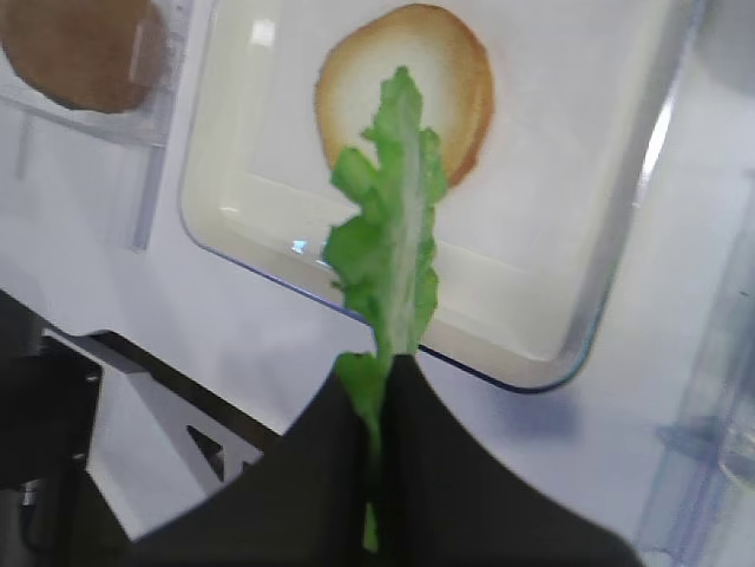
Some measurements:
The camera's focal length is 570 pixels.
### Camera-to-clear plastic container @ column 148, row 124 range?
39.9 cm

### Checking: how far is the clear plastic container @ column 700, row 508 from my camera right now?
23.5 cm

